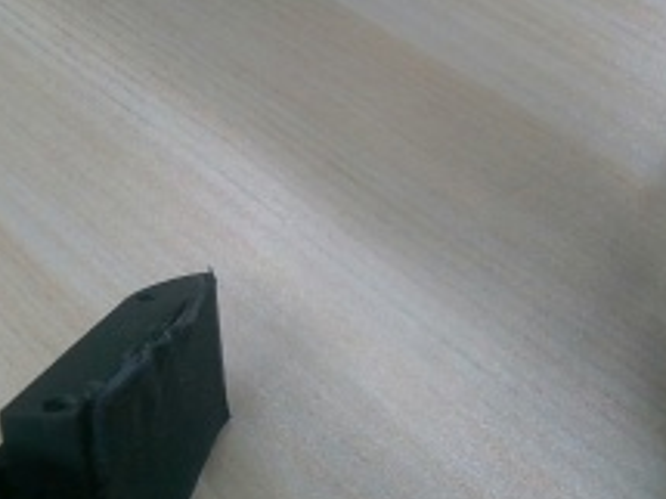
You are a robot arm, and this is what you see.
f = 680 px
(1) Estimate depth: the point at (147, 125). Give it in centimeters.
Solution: roughly 13.9 centimetres
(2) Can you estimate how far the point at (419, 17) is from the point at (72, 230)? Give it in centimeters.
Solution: roughly 8.4 centimetres
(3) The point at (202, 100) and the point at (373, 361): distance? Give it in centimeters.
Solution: roughly 6.7 centimetres
